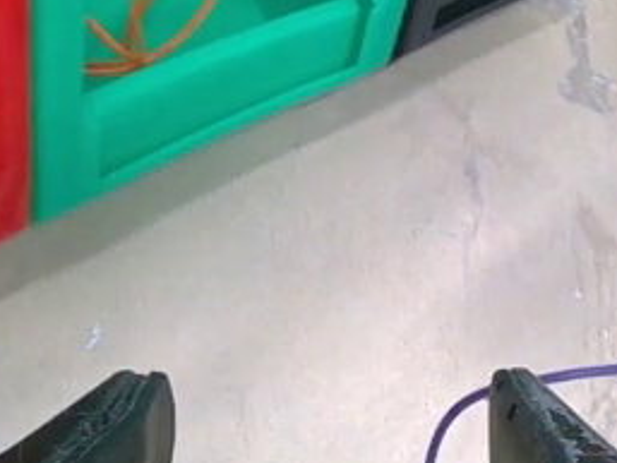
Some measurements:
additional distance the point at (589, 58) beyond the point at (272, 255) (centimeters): 11.2
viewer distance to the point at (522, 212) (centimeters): 36.9
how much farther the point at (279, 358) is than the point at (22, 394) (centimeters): 4.5
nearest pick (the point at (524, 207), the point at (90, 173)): point at (90, 173)
